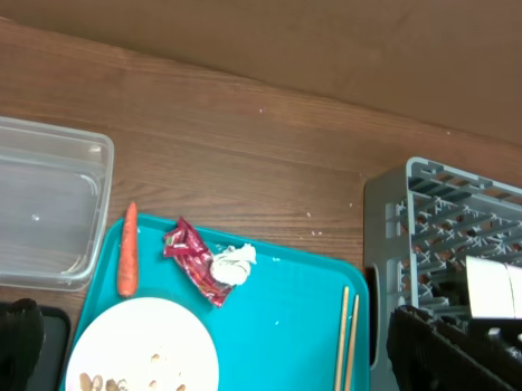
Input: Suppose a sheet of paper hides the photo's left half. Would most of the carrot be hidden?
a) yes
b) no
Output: a)
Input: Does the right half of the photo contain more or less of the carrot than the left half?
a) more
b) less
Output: b)
